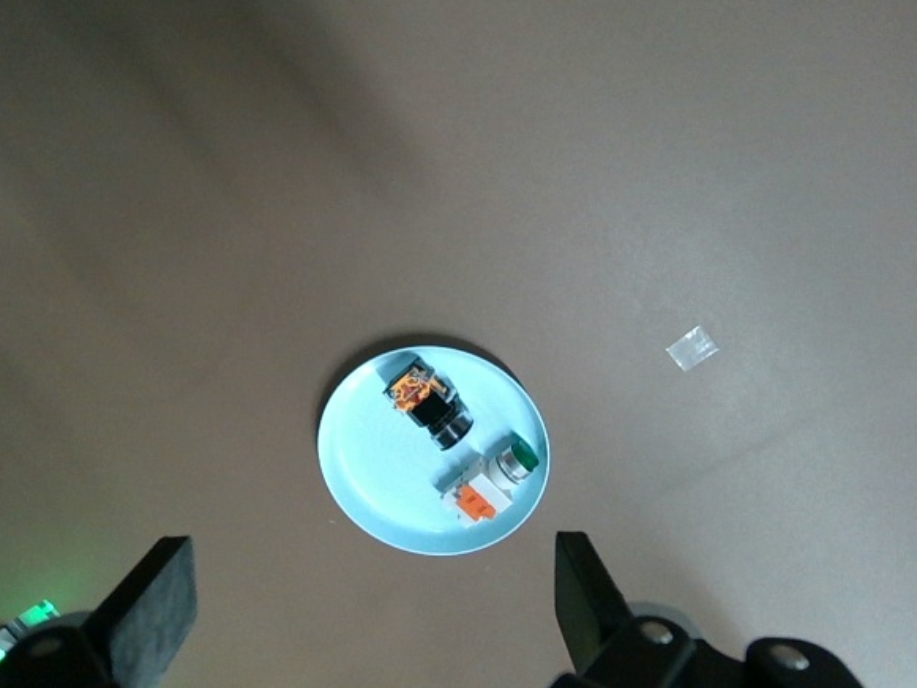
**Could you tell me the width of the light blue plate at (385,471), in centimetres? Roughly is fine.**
18cm

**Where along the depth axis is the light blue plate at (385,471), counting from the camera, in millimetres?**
508mm

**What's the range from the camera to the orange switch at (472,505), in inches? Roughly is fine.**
19in

